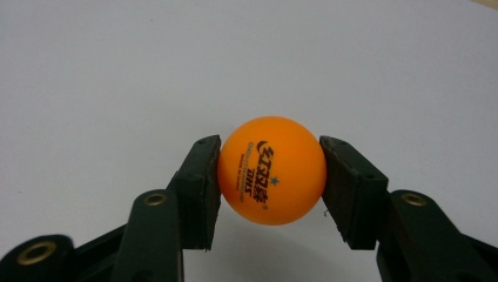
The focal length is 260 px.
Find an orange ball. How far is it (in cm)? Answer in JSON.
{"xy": [271, 167], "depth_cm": 6.7}
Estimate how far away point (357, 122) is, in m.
0.190
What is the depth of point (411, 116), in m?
0.197
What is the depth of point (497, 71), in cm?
22.9
